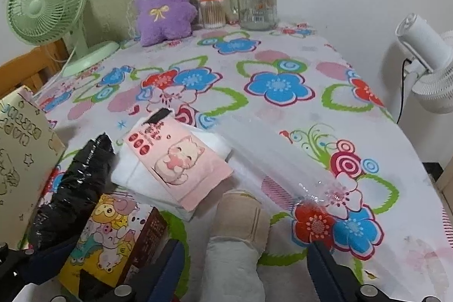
would the fuzzy purple plush toy travel farther from the camera or closer to it on its way to the pink pouch?
Answer: closer
For grasp planning: is the width of the pink pouch more than 0.08 m?
Answer: no
Relative to the photo, should the pink pouch be pushed down or up so it arrives at the fuzzy purple plush toy?
Answer: up
